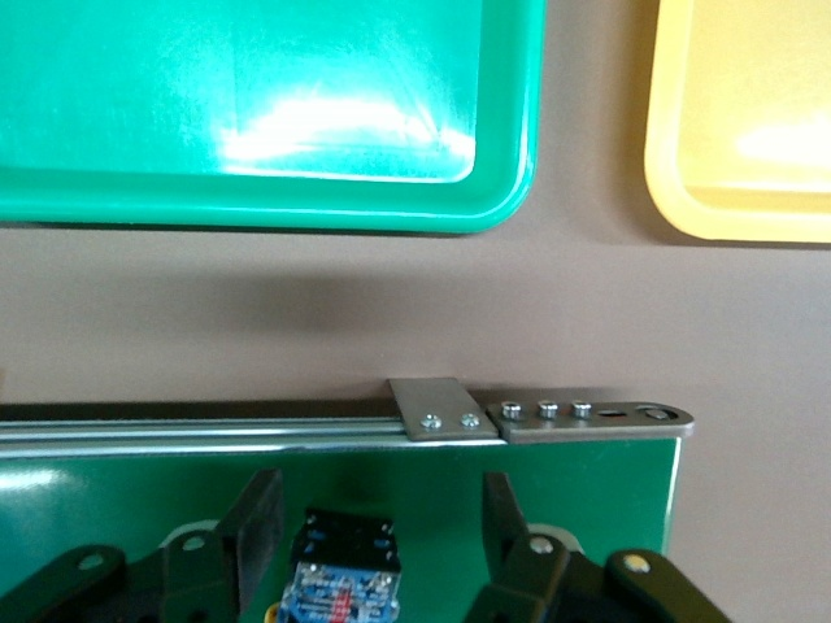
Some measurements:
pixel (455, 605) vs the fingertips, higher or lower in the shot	lower
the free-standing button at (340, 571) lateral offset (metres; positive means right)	-0.014
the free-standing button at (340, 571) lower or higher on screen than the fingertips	lower
